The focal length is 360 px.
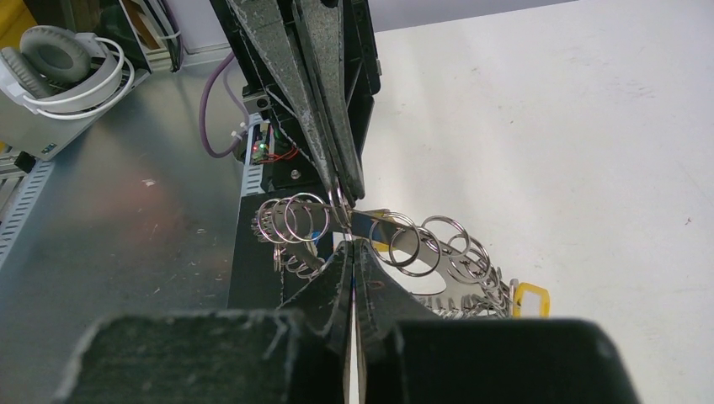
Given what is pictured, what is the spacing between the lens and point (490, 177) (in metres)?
0.474

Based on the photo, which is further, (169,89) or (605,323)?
(169,89)

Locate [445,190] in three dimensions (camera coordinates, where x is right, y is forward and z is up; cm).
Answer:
(11.4, 47.1, 1.9)

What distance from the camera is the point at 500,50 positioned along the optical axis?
63.3 cm

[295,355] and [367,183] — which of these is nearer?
[295,355]

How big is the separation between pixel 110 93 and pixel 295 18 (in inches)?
25.49

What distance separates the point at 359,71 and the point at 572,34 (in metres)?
0.631

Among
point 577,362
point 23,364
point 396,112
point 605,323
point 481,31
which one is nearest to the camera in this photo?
point 577,362

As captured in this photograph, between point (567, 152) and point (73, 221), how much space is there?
70.1 cm

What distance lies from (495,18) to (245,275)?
652 mm

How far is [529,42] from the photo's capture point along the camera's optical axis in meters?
0.639

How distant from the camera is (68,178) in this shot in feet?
1.891

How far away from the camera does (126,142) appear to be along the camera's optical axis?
1.996ft

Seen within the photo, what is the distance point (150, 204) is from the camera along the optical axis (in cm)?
52.3

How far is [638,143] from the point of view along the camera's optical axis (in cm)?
48.1

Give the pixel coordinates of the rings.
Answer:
[290,219]

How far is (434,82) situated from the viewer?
1.976 feet

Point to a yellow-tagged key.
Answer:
[530, 298]

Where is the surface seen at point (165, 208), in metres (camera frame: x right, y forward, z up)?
(-0.274, 0.515, -0.004)
